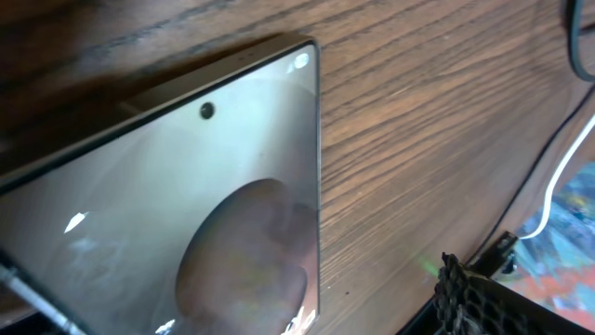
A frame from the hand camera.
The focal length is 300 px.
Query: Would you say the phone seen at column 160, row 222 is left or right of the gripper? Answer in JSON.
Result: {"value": "left"}
